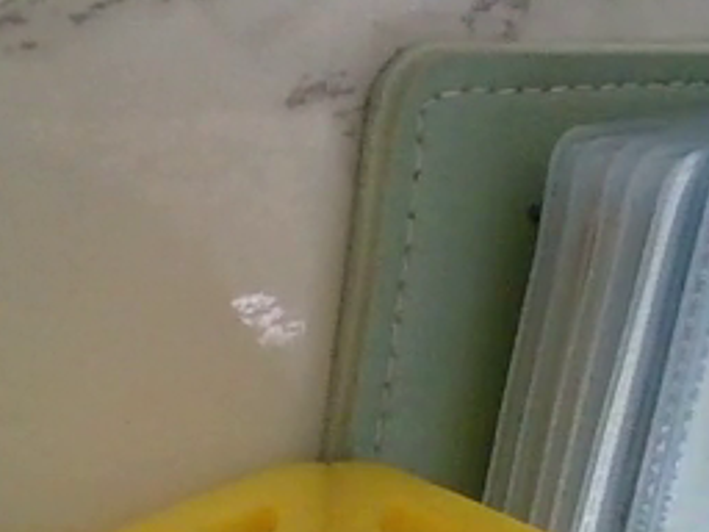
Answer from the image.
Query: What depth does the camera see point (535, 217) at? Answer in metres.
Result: 0.095 meters.
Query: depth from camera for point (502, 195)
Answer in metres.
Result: 0.091 meters.
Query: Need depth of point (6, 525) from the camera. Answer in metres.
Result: 0.076 meters.
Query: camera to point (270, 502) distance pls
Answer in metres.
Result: 0.083 meters.
